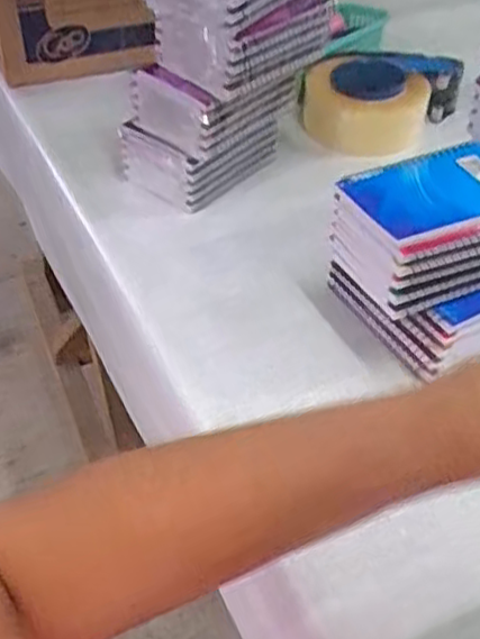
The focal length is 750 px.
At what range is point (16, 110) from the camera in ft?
2.72

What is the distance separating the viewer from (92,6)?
2.557 ft

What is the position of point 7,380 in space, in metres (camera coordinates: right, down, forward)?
(-0.465, 0.121, 1.509)

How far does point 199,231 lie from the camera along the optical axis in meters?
0.65

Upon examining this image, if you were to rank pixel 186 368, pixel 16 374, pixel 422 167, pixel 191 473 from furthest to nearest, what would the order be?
pixel 16 374 > pixel 186 368 > pixel 422 167 > pixel 191 473

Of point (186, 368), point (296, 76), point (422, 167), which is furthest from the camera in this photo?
point (296, 76)

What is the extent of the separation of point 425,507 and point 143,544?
0.774 ft

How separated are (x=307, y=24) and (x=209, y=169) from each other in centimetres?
14.4

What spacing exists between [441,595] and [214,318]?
25.9 centimetres

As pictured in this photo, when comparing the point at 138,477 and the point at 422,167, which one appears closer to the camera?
the point at 138,477

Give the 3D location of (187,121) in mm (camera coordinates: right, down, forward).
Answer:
(-43, -163, 614)

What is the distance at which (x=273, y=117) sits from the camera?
2.201ft

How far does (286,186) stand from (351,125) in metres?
0.10

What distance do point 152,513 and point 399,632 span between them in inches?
8.07

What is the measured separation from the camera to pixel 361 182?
0.52m

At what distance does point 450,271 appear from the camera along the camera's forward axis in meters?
0.50

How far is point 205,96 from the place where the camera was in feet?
1.95

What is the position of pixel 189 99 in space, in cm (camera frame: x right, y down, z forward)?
(-4.1, -17.7, 60.0)

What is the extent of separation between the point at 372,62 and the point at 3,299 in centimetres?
104.2

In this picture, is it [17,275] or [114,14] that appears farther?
[17,275]

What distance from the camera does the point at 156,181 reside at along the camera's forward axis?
0.69 meters

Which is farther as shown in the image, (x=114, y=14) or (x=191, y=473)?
(x=114, y=14)

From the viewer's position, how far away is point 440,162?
53.9cm
